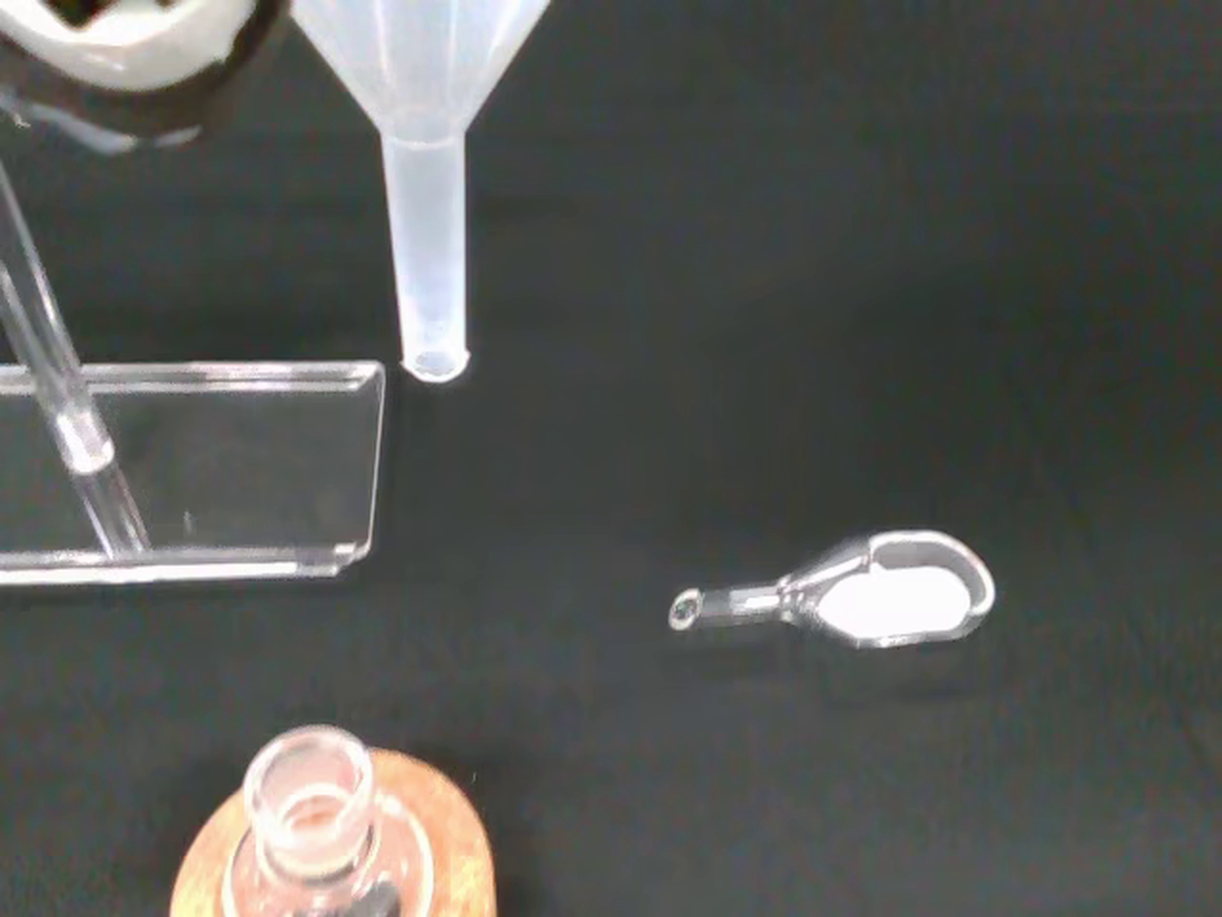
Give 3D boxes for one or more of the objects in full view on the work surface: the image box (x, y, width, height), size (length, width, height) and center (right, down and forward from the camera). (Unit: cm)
clear glass scoop: [668, 531, 327, 117], [10.8, 2.8, 2.7], [7.3, 4.5, 38.3] cm

